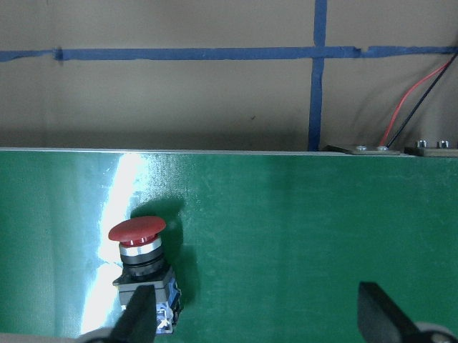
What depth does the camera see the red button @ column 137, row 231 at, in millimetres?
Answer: 228 millimetres
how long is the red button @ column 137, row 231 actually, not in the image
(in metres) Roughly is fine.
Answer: 0.04 metres
